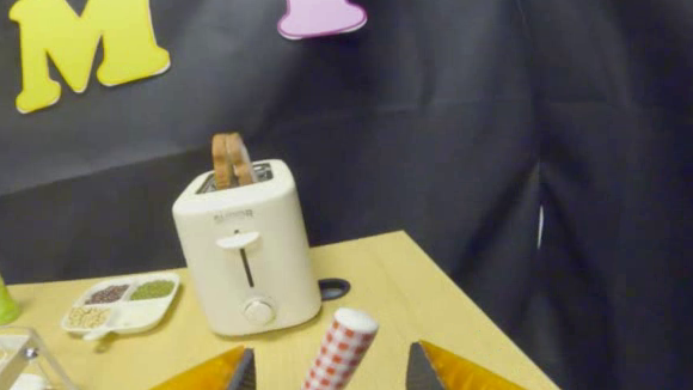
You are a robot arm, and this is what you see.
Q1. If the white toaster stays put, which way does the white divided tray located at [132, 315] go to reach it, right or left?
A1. Right

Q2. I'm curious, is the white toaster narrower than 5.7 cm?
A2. No

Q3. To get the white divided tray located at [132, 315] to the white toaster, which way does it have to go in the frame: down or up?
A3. Up

